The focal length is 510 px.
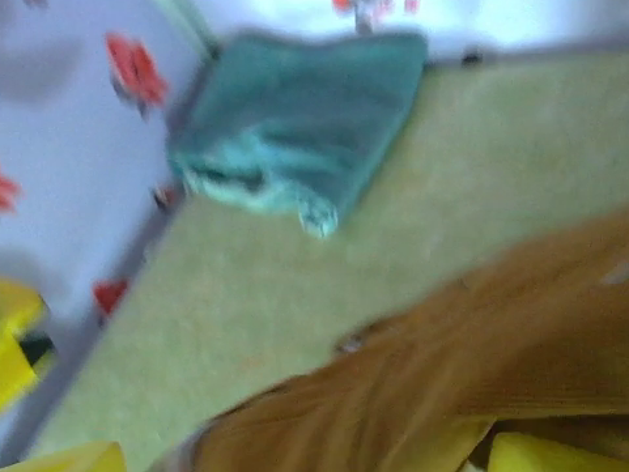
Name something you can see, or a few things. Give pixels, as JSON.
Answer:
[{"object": "trousers", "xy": [491, 328]}]

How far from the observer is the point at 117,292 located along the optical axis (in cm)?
75.8

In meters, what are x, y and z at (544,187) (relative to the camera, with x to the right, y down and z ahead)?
(0.212, -0.044, 0.477)

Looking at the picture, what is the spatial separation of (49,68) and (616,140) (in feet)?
2.153

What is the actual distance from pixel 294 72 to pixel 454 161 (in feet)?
0.941

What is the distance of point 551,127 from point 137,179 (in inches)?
22.19

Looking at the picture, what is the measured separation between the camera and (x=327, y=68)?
2.262ft

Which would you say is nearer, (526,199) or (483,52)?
(526,199)

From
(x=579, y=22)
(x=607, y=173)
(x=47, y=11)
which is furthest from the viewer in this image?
(x=47, y=11)

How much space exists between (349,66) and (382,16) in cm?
7.0

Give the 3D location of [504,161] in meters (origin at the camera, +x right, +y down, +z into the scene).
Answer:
(0.189, -0.074, 0.518)

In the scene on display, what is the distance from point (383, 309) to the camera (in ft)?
1.575

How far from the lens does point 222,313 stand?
578 millimetres

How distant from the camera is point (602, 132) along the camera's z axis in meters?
0.483

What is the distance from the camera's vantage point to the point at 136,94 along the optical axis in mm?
755

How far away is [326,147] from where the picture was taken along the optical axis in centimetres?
58.6

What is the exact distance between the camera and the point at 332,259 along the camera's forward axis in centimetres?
54.7

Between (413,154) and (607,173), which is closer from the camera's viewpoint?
(607,173)
